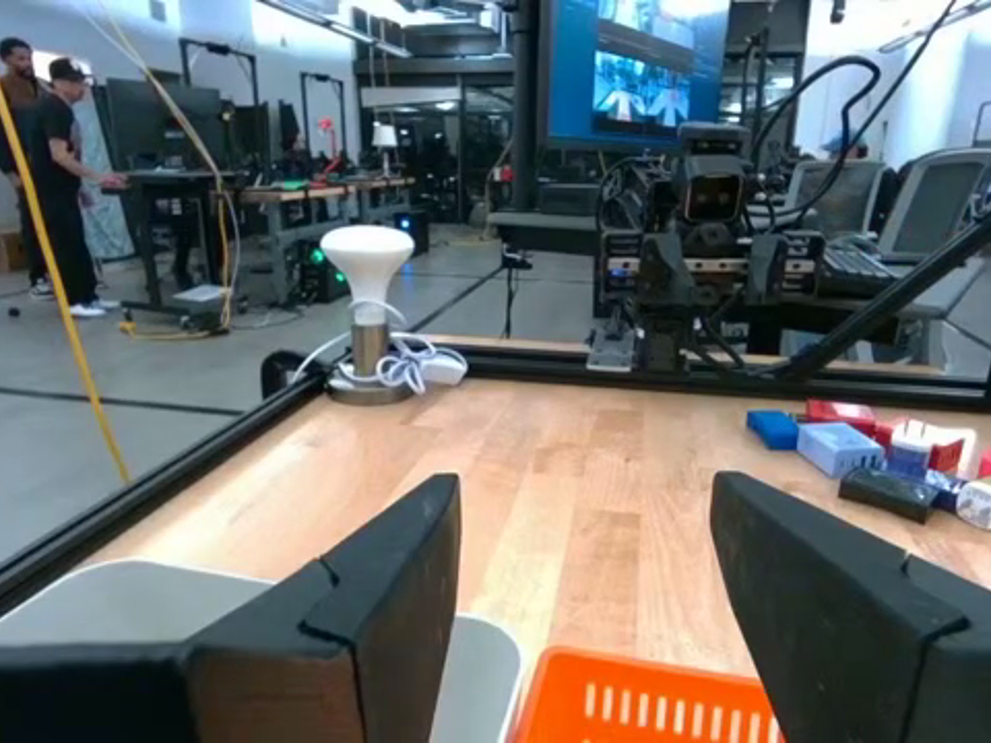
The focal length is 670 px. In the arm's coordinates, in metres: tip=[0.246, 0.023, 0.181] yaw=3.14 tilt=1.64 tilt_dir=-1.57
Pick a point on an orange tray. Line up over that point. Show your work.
Orange tray: pixel (605, 698)
Going straight down, the gripper lands: below the image
Offset right in the image ≈ 0.024 m
Offset up in the image ≈ 0.113 m
Image right, in the arm's axes = (cos(yaw), sin(yaw)) = (cos(3.14), sin(3.14)) = (-1.000, 0.002)
Image up, in the arm's axes = (-sin(yaw), cos(yaw)) = (-0.002, -1.000)
Move = offset right × image right + offset up × image up = 0.024 × (-1.000, 0.002) + 0.113 × (-0.002, -1.000) = (-0.024, -0.113) m
New position = tip + move = (0.246, 0.023) + (-0.024, -0.113) = (0.222, -0.090) m
Length of the move = √((-0.024)² + (-0.113)²) = 0.116 m
Lined up before the move (within 0.02 m)? 0.116 ≥ 0.02, so no
